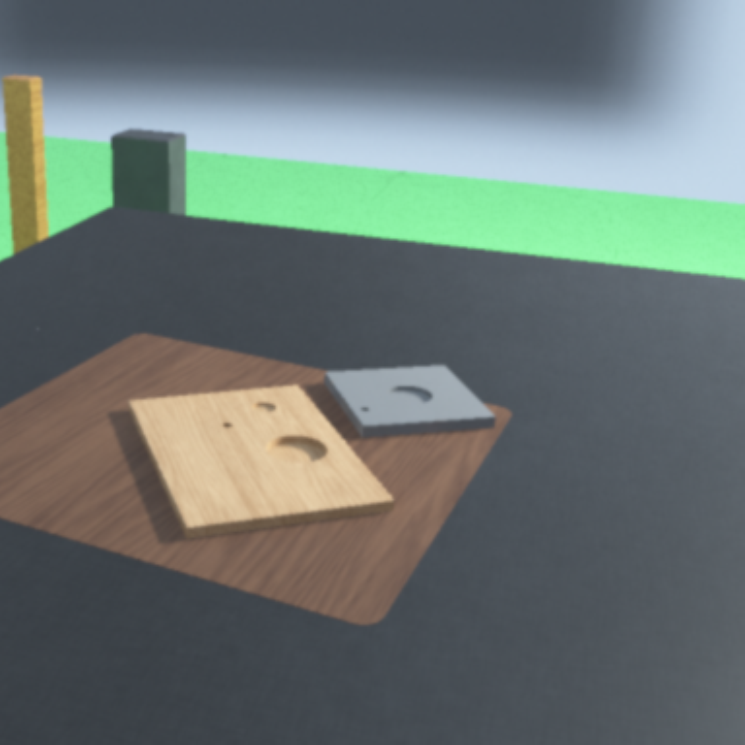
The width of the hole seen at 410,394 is 1.5 inches.
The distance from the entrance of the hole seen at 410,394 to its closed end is 0.2 inches.
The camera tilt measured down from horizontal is 22 degrees.
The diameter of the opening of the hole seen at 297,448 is 1.8 inches.
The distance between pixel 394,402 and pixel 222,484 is 7.9 inches.
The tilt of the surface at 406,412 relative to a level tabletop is 3 degrees.
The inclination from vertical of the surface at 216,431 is 89 degrees.
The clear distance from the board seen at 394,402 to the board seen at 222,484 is 0.9 inches.
